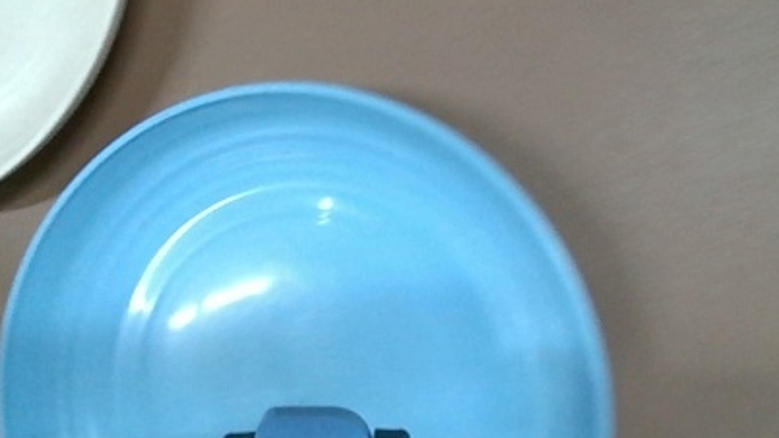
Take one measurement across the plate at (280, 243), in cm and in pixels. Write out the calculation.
True size ~ 19.5 cm
Opposite edges: (1, 328), (592, 309)
Size in the image = sqrt((592 - 1)**2 + (328 - 309)**2) = 591 px
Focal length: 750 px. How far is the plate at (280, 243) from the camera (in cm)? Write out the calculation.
Depth = focal length * true size / size in the image = 750 * 19.5 / 591 = 24.7 cm
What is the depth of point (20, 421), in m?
0.26
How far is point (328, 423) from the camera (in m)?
0.15
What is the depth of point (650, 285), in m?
0.23
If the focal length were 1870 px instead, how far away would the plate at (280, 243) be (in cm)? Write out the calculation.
Depth = focal length * true size / size in the image = 1870 * 19.5 / 591 = 61.7 cm
